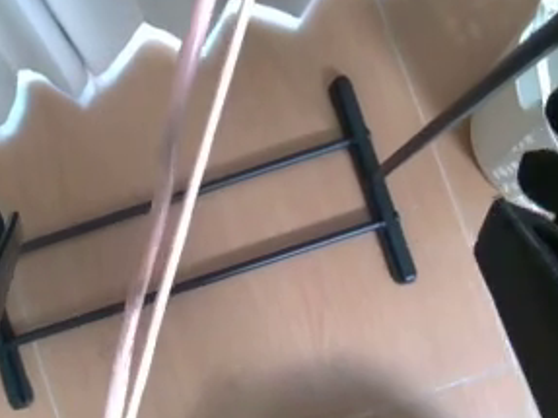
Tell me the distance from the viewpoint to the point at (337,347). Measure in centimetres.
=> 118.8 cm
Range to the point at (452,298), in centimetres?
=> 122.0 cm
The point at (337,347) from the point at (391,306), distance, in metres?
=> 0.127 m
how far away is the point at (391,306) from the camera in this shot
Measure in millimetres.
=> 1209 mm
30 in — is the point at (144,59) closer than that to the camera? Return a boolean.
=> false
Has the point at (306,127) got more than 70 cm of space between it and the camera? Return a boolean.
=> true
